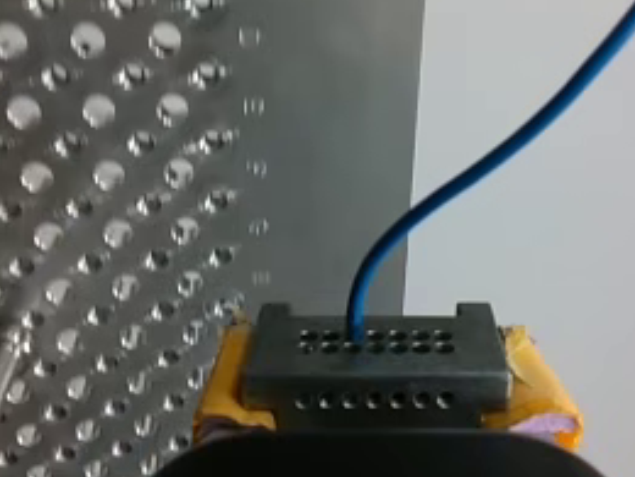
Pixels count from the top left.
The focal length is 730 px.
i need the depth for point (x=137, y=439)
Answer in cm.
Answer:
~27.3 cm
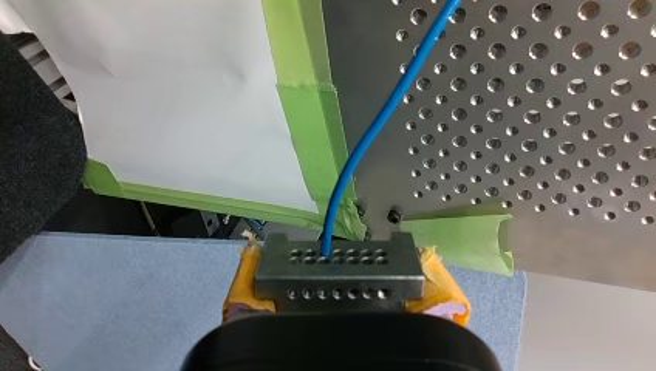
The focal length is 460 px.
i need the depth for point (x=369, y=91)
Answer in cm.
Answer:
~29.5 cm
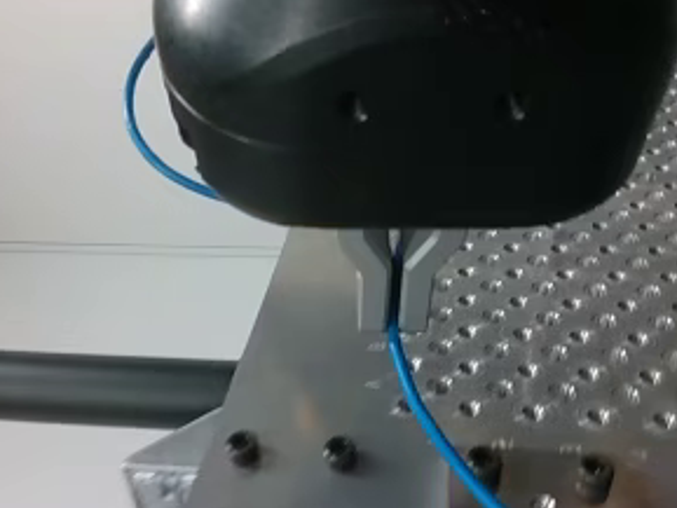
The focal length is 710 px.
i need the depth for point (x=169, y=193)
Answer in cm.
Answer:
~150.9 cm
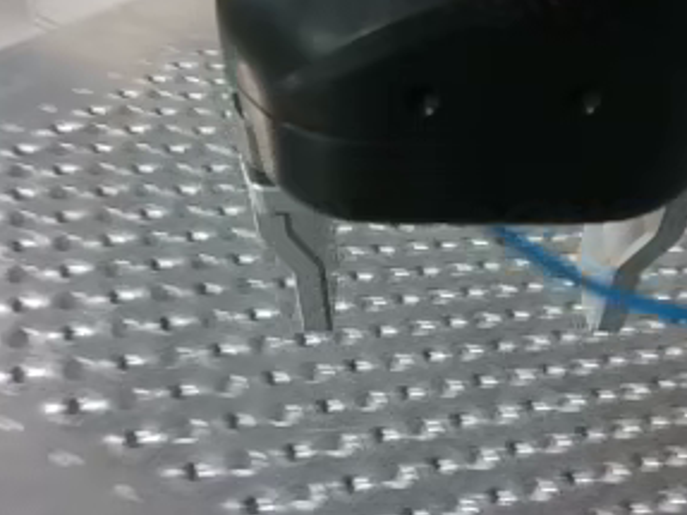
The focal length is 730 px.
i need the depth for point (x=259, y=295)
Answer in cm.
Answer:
~26.1 cm
